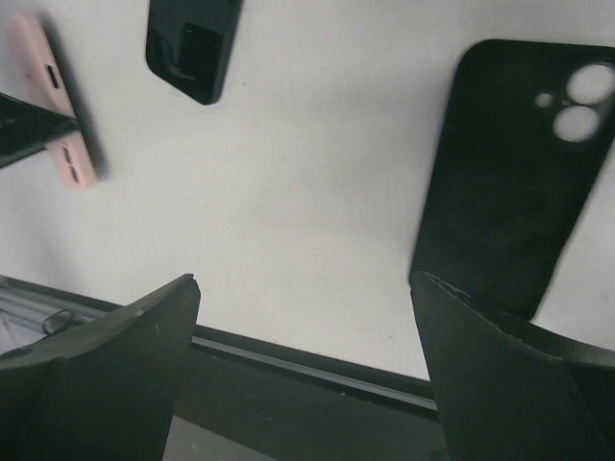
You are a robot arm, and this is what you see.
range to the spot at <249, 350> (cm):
37.0
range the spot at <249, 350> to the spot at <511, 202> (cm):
27.3
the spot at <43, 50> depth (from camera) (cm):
31.3
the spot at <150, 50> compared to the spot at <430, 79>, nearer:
spot at <430, 79>
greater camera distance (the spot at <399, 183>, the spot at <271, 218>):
spot at <271, 218>
